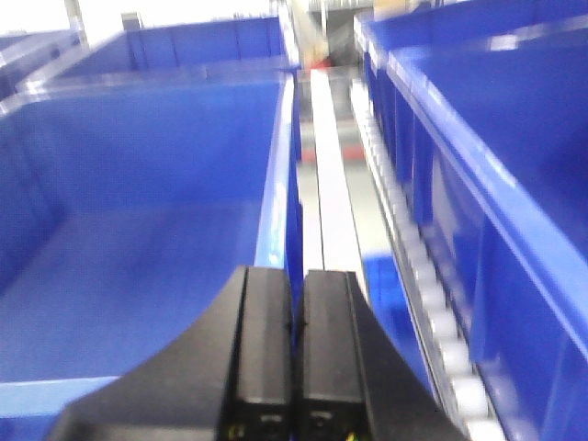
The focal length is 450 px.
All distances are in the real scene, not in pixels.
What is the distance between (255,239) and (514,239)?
32.9 cm

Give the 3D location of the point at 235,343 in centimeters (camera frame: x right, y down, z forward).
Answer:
(-0.9, 2.7, 8.6)

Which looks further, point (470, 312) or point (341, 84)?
point (341, 84)

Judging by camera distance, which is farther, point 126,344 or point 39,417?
point 126,344

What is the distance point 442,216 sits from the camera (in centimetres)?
41.8

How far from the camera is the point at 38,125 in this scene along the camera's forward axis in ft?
1.761

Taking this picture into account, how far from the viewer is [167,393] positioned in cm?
6.7

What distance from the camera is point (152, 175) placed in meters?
0.570

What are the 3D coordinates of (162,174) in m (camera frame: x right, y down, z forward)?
(-0.151, -0.032, 0.568)

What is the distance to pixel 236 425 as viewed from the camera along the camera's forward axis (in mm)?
77

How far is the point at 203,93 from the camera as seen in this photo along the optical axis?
1.708 feet

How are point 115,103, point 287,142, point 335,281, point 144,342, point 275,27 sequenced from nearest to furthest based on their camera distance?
point 335,281
point 287,142
point 144,342
point 115,103
point 275,27

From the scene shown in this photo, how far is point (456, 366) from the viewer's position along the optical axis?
36.4 centimetres

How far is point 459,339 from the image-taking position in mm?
390

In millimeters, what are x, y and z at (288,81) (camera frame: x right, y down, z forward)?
(5, -133, 508)

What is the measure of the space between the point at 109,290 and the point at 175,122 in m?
0.204

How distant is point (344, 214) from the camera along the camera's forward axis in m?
0.505

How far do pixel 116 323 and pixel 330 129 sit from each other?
0.448m

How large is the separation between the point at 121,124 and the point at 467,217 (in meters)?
0.400

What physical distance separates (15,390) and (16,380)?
25.3cm

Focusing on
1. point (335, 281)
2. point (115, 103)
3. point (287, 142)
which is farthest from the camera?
point (115, 103)

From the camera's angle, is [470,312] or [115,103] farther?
[115,103]

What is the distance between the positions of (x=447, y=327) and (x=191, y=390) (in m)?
0.375
